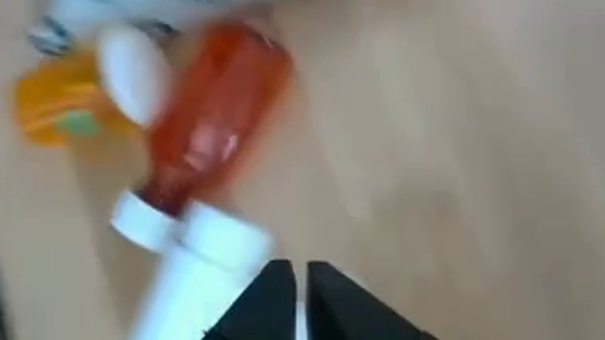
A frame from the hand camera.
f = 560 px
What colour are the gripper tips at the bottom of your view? Black
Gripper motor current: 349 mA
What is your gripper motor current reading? My gripper motor current reads 349 mA.
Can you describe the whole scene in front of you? I'm looking down at a light tan surface with several blurry items grouped on the left side, including a reddish bottle with a white cap, a white bottle-like item and an orange object with a white part. A pale item is partly visible at the top edge. The dark tips of my gripper show at the bottom of the view.
I want the one farther from the camera, the spot at pixel [545, 333] or the spot at pixel [330, 59]. the spot at pixel [330, 59]
Range to the white bottle at [175, 302] (centimetres)? No need to be exact. Write numbers in words. twenty centimetres
Compute the norm of the vector from the spot at pixel [87, 162] to the white bottle at [175, 302]. Measure in centimetres. No need to be exact. Write numbers in words. eleven centimetres
How far back from the spot at pixel [214, 122] is the spot at pixel [87, 162] along the optical axis (centimetres)? No need to be exact. Write numbers in words. five centimetres
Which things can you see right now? I can see a reddish bottle, a white bottle-like item, an orange object with a white part, a pale item at the top edge and my gripper tips.
